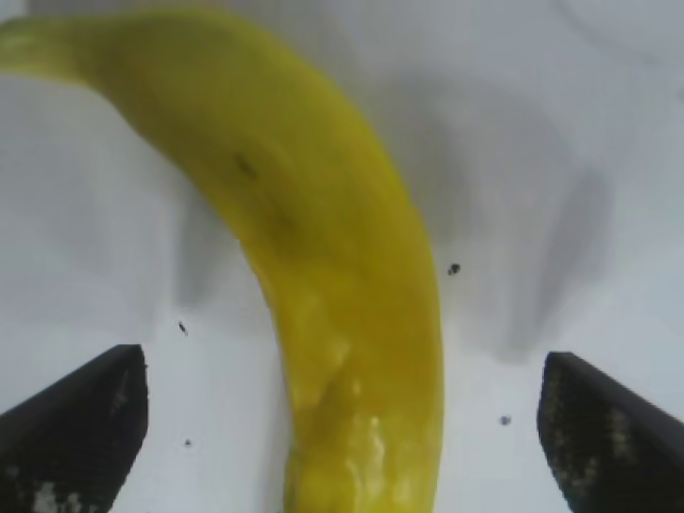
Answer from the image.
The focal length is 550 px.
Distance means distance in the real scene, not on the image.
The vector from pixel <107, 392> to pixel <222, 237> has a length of 5.2cm.
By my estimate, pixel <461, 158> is 13.9cm from the camera.
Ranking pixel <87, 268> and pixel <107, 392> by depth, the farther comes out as pixel <87, 268>.
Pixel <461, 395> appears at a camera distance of 15.2cm.
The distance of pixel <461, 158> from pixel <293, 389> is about 7.0cm.
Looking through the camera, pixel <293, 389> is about 12.0cm away.
